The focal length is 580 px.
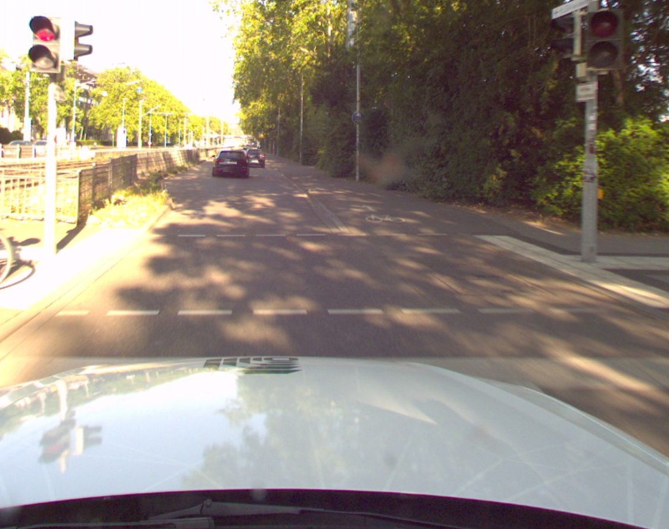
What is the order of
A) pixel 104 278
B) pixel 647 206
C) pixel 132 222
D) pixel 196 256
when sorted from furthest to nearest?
1. pixel 647 206
2. pixel 132 222
3. pixel 196 256
4. pixel 104 278

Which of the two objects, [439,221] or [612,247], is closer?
[612,247]

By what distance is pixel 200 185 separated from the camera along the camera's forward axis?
22.3 meters

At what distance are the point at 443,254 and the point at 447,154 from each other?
7611 mm

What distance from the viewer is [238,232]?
33.9ft

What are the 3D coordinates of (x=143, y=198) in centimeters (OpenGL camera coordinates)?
(-510, 164, -1486)

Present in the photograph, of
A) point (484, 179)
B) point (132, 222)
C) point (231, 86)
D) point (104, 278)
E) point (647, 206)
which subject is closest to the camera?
point (104, 278)

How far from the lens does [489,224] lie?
1144cm

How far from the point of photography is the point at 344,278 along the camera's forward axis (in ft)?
22.6

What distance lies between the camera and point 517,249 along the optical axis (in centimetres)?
903

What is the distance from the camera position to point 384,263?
788cm

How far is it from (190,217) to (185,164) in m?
26.0

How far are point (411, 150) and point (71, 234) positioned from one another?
1025cm

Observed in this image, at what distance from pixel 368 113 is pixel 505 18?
15.5m

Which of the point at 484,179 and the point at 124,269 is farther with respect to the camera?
the point at 484,179

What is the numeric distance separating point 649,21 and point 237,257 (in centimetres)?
831

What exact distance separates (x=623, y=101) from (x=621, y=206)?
6.83 ft

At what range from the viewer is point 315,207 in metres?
15.2

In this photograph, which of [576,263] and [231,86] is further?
[231,86]

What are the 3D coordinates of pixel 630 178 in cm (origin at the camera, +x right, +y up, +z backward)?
(523, 161, -1128)

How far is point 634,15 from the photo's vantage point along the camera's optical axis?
11923 mm

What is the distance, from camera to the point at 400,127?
1883 cm

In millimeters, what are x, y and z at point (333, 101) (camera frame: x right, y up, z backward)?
(-98, 8554, -30527)
